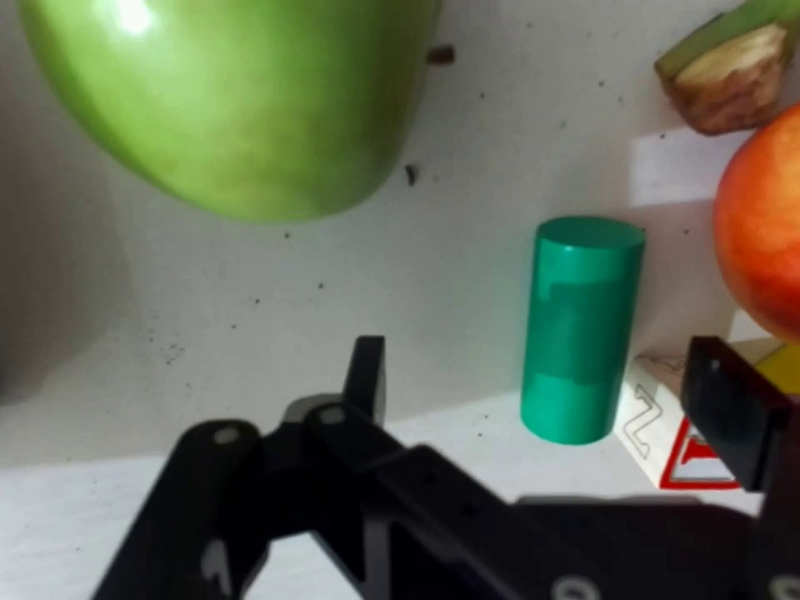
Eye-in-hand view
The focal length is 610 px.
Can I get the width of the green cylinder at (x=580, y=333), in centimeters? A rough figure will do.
~3 cm.
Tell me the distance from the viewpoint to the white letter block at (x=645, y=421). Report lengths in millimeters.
~194 mm.
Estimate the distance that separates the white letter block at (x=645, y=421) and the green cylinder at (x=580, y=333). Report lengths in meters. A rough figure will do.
~0.05 m.
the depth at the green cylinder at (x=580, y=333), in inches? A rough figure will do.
~7 in.
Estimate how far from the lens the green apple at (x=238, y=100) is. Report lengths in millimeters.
~100 mm.
